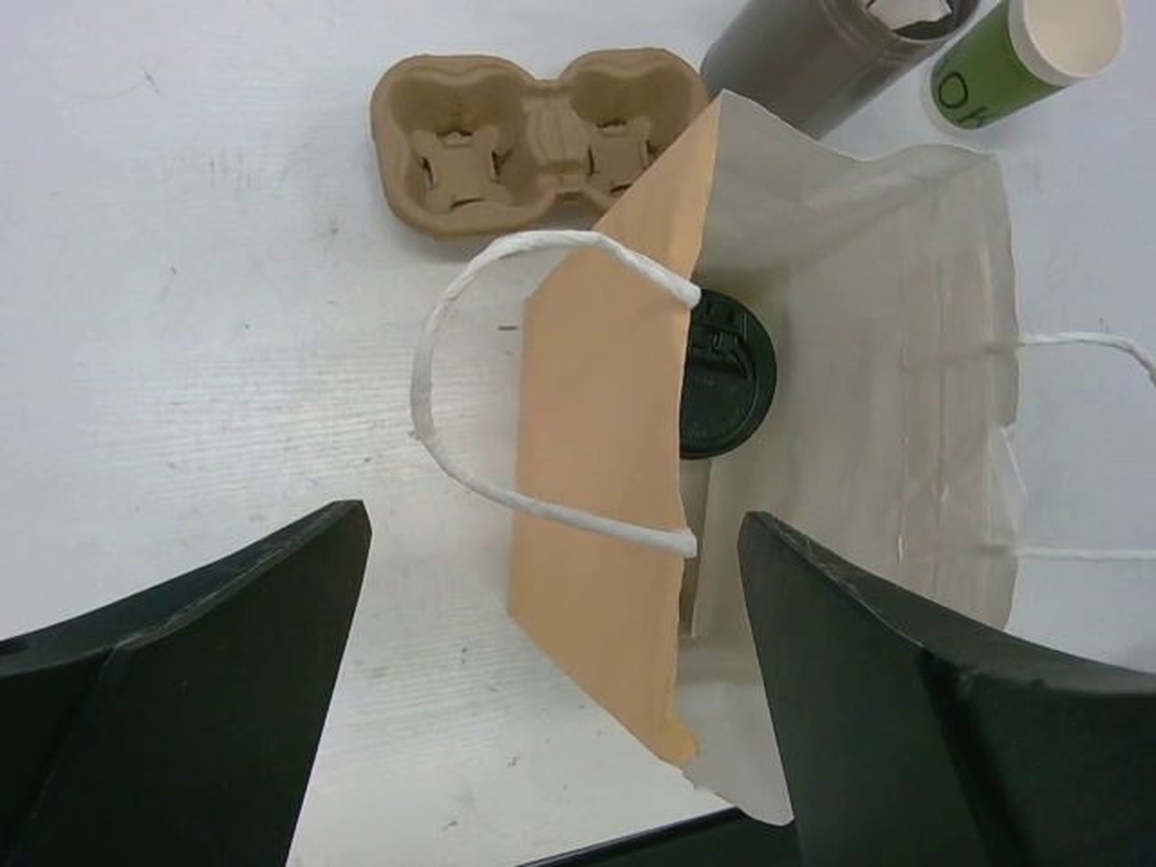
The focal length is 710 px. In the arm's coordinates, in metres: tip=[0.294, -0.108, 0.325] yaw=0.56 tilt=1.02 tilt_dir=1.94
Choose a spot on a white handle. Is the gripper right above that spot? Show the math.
White handle: pixel (669, 540)
Going straight down, the gripper lands at: (430, 516)
Offset right in the picture ≈ 0.045 m
Offset up in the picture ≈ -0.006 m
Picture right, in the arm's axes = (cos(yaw), sin(yaw)) = (cos(0.56), sin(0.56)) = (0.847, 0.531)
Picture up, in the arm's axes = (-sin(yaw), cos(yaw)) = (-0.531, 0.847)
Move = offset right * picture right + offset up * picture up = 0.045 * (0.847, 0.531) + (-0.006) * (-0.531, 0.847) = (0.041, 0.019) m
Goal = tip + move = (0.294, -0.108) + (0.041, 0.019) = (0.335, -0.089) m
Distance to move = sqrt(0.041^2 + 0.019^2) = 0.045 m
Lined up (within 0.02 m)? 0.045 >= 0.02, so no
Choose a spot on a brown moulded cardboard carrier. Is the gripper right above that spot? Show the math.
Brown moulded cardboard carrier: pixel (483, 143)
Going straight down, the gripper lands at: (430, 516)
Offset right in the picture ≈ 0.025 m
Offset up in the picture ≈ 0.238 m
Picture right, in the arm's axes = (cos(yaw), sin(yaw)) = (cos(0.56), sin(0.56)) = (0.847, 0.531)
Picture up, in the arm's axes = (-sin(yaw), cos(yaw)) = (-0.531, 0.847)
Move = offset right * picture right + offset up * picture up = 0.025 * (0.847, 0.531) + 0.238 * (-0.531, 0.847) = (-0.105, 0.215) m
Goal = tip + move = (0.294, -0.108) + (-0.105, 0.215) = (0.189, 0.107) m
Distance to move = sqrt((-0.105)^2 + 0.215^2) = 0.239 m
Lined up (within 0.02 m)? 0.239 >= 0.02, so no
